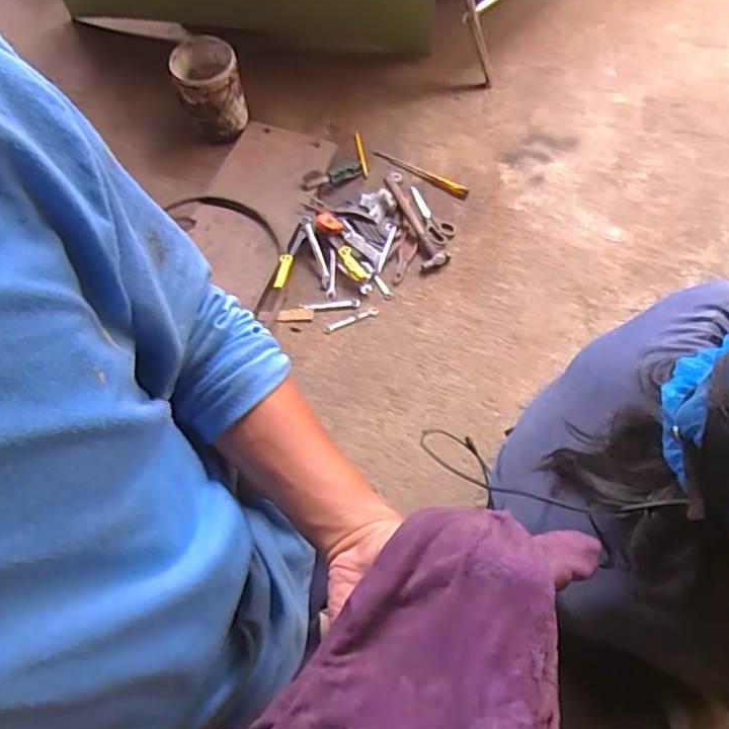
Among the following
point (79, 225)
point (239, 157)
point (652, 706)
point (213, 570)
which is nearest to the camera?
point (79, 225)

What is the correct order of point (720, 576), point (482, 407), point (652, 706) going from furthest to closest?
1. point (482, 407)
2. point (652, 706)
3. point (720, 576)

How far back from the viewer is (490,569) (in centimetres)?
31.1

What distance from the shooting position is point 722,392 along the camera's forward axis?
1.335 ft

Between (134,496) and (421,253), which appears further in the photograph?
(421,253)

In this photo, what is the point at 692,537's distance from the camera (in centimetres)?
48.3

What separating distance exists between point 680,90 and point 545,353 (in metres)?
1.10

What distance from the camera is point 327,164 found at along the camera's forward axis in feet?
5.89

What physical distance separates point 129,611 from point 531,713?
19.6cm

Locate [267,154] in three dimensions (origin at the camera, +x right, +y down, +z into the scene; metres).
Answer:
(-0.297, -0.646, 1.833)

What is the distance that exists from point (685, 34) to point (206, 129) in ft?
5.37

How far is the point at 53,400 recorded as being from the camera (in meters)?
0.23

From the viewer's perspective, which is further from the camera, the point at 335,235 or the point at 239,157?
the point at 239,157

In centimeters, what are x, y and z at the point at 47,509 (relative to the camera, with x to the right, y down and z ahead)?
(-12.7, 5.8, 24.2)

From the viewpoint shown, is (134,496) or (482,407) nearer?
(134,496)

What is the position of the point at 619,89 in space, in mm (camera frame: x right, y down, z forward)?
(817, -882, 1903)

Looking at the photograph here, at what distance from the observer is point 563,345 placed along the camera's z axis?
4.965 ft

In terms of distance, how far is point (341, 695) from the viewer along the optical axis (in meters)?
0.30

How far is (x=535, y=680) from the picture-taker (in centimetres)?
28.6

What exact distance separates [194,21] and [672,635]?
8.111 feet

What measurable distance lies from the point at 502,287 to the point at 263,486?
1311 mm

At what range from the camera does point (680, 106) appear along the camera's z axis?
1.87 m

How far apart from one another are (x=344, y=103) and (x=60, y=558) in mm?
1912
